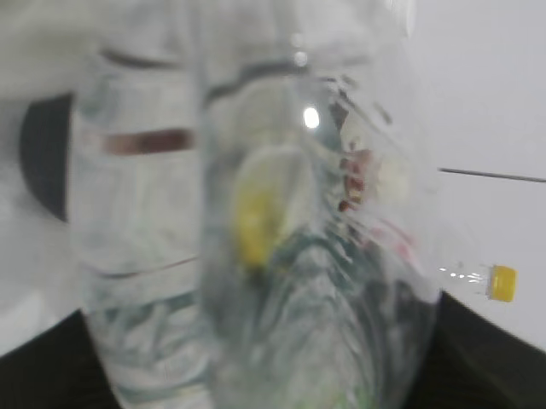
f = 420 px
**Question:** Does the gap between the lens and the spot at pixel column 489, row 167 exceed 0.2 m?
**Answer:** Yes.

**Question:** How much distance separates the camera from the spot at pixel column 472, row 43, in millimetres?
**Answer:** 412 mm.

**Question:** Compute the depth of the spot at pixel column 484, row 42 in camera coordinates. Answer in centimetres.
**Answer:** 41.4 cm from the camera.

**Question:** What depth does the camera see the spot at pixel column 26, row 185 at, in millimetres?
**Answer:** I'd estimate 219 mm.

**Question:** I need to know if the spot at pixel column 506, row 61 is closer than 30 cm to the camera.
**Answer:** No.

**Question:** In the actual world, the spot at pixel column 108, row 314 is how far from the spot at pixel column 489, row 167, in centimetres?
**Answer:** roughly 39.9 cm

